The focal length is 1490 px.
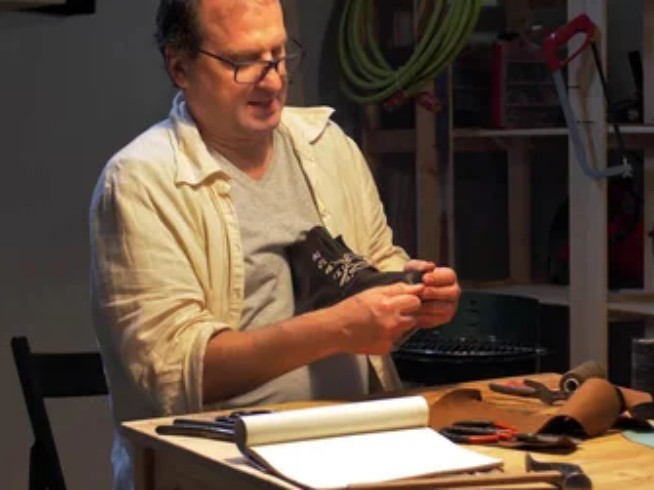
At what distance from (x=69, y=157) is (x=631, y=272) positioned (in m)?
1.82

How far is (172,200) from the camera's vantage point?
252cm

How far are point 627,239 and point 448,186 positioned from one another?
0.66 m

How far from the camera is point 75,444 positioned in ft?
15.7

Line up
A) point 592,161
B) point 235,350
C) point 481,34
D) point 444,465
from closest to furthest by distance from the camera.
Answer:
point 444,465 < point 235,350 < point 592,161 < point 481,34

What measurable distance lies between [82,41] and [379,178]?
1235mm

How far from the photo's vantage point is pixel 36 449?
9.98ft

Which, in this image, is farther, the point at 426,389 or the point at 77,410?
the point at 77,410

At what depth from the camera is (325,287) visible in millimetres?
2551

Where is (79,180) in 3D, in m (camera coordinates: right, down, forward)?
(-0.78, -0.20, 4.75)

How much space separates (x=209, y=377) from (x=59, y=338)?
2.41 m

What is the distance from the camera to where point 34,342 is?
468 cm

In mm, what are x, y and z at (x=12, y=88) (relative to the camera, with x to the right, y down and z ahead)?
(-955, -475, 4604)

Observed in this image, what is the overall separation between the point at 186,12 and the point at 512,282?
2733mm

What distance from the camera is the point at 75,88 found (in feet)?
15.5

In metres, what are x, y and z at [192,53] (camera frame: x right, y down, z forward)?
(-0.24, -0.34, 2.64)

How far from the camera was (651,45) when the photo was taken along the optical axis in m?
4.48

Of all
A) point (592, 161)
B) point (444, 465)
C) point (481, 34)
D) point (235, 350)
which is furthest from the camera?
point (481, 34)

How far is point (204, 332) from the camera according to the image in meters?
2.40

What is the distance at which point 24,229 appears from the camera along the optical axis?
15.3ft

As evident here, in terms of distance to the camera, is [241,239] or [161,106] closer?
[241,239]

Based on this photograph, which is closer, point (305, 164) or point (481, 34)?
point (305, 164)

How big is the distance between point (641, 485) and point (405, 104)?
12.1 ft
